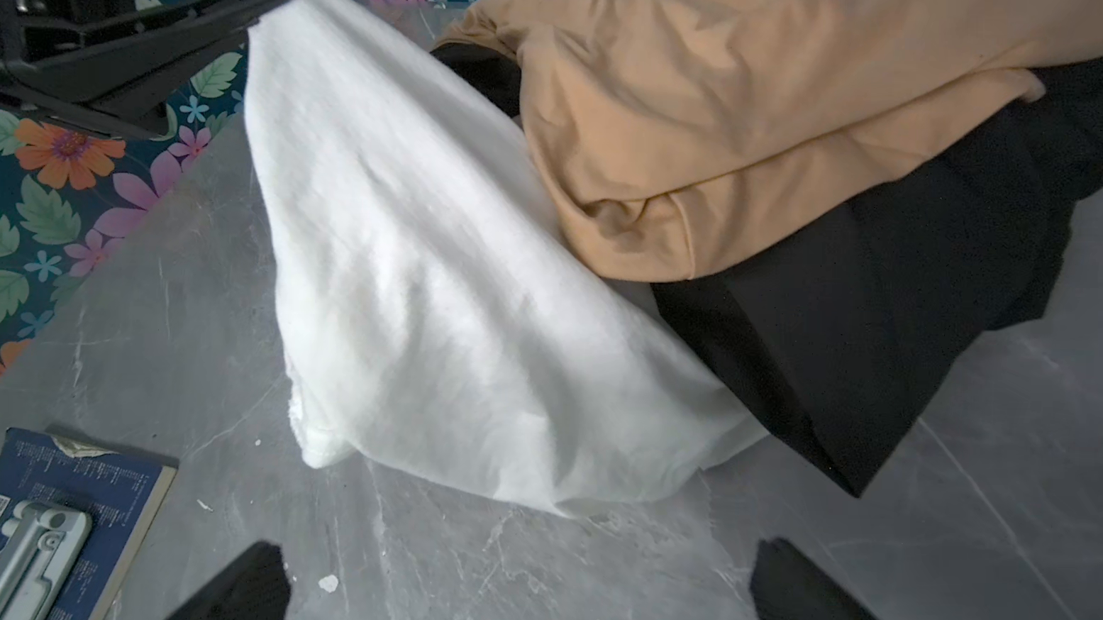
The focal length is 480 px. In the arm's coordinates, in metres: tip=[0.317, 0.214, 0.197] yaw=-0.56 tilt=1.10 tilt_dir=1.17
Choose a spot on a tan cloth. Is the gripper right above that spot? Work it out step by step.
Tan cloth: at (757, 81)
Where the gripper would land: (621, 611)
Gap right in the image ≈ 0.100 m
Gap up in the image ≈ 0.175 m
Image right, in the arm's axes = (cos(yaw), sin(yaw)) = (cos(-0.56), sin(-0.56)) = (0.847, -0.531)
Image up, in the arm's axes = (-sin(yaw), cos(yaw)) = (0.531, 0.847)
Move = gap right * image right + gap up * image up = 0.100 * (0.847, -0.531) + 0.175 * (0.531, 0.847) = (0.178, 0.095) m
Target = tip + move = (0.317, 0.214) + (0.178, 0.095) = (0.495, 0.309) m
Length of the move = sqrt(0.178^2 + 0.095^2) = 0.202 m
Lined up (within 0.02 m)? 0.202 >= 0.02, so no
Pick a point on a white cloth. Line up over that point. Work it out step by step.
White cloth: at (473, 365)
Where the gripper would land: (621, 611)
Gap right in the image ≈ -0.025 m
Gap up in the image ≈ 0.062 m
Image right, in the arm's axes = (cos(yaw), sin(yaw)) = (cos(-0.56), sin(-0.56)) = (0.847, -0.531)
Image up, in the arm's axes = (-sin(yaw), cos(yaw)) = (0.531, 0.847)
Move = gap right * image right + gap up * image up = -0.025 * (0.847, -0.531) + 0.062 * (0.531, 0.847) = (0.012, 0.066) m
Target = tip + move = (0.317, 0.214) + (0.012, 0.066) = (0.329, 0.280) m
Length of the move = sqrt(0.012^2 + 0.066^2) = 0.067 m
Lined up to begin with (within 0.02 m)? 0.067 >= 0.02, so no
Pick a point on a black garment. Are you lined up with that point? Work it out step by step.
Black garment: at (837, 324)
Where the gripper would land: (621, 611)
Gap right in the image ≈ 0.109 m
Gap up in the image ≈ 0.085 m
Image right, in the arm's axes = (cos(yaw), sin(yaw)) = (cos(-0.56), sin(-0.56)) = (0.847, -0.531)
Image up, in the arm's axes = (-sin(yaw), cos(yaw)) = (0.531, 0.847)
Move = gap right * image right + gap up * image up = 0.109 * (0.847, -0.531) + 0.085 * (0.531, 0.847) = (0.137, 0.014) m
Target = tip + move = (0.317, 0.214) + (0.137, 0.014) = (0.454, 0.228) m
Length of the move = sqrt(0.137^2 + 0.014^2) = 0.138 m
Lined up (within 0.02 m)? 0.138 >= 0.02, so no
